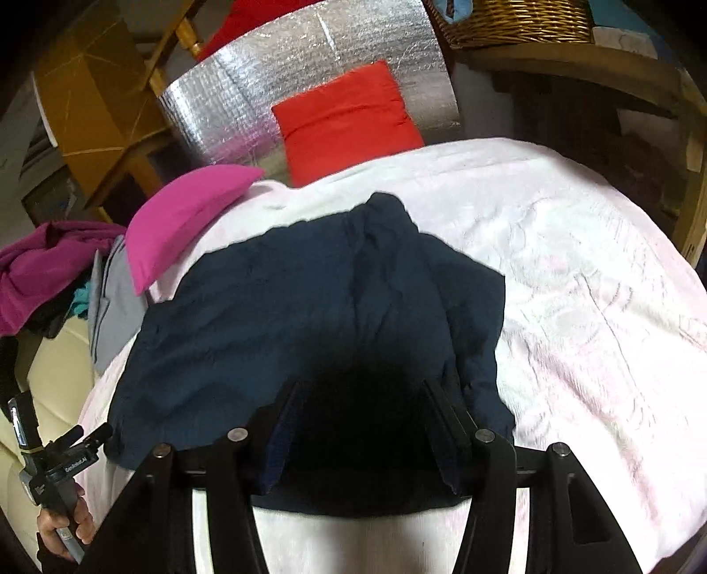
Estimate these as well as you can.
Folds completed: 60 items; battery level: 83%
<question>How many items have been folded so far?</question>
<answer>60 items have been folded so far.</answer>
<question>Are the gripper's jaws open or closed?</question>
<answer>The gripper is open.</answer>
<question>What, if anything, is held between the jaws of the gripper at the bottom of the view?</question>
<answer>Nothing is clearly held.</answer>
<question>Work out how far the pale pink blanket seen at (575,283) is from the spot at (254,254). [centimeters] A rough figure will do.</question>
<answer>35 centimeters.</answer>
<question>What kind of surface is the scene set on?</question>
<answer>A bed with a pale cover.</answer>
